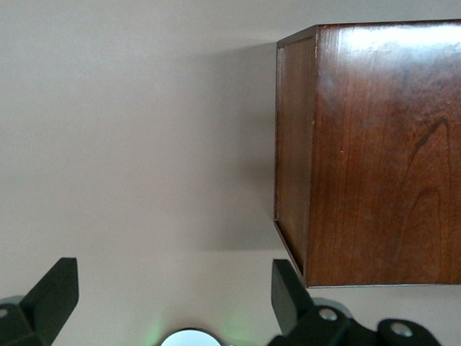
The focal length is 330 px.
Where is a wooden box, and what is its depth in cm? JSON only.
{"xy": [369, 191], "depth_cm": 42.0}
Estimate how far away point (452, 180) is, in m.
0.414
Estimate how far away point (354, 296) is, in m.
0.692
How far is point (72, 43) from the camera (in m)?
0.593
